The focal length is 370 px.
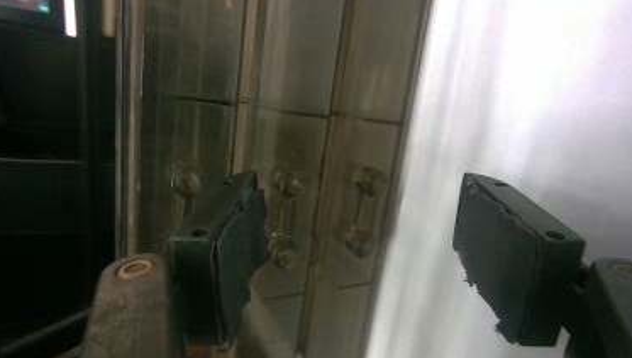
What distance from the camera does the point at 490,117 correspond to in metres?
0.113

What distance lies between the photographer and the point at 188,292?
0.068 meters

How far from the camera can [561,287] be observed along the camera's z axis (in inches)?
2.52

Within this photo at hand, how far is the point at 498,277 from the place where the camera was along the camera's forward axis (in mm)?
75

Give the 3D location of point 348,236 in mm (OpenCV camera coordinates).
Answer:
(13, 23, 147)

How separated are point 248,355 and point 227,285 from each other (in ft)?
0.250

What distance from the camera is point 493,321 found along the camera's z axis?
0.111m

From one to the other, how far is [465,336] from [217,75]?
0.382 ft

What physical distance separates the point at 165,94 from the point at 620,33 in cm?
11.7

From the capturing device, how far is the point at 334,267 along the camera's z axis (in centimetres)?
14.9

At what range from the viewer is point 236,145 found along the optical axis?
10.9 cm

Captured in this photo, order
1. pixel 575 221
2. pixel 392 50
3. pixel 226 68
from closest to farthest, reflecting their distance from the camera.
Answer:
pixel 575 221 → pixel 226 68 → pixel 392 50

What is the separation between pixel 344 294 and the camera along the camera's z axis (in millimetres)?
155

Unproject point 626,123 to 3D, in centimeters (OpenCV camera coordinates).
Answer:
(7.1, -1.3, 8.2)

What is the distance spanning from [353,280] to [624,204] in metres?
0.098

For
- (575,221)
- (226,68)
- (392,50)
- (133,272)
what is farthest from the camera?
(392,50)

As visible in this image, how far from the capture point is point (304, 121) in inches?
5.01

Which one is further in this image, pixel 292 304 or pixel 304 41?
pixel 292 304

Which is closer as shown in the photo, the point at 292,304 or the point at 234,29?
the point at 234,29

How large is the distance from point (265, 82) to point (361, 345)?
4.92 inches

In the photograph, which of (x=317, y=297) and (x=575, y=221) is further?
(x=317, y=297)

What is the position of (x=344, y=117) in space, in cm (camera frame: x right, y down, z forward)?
(1.1, -2.2, 13.4)
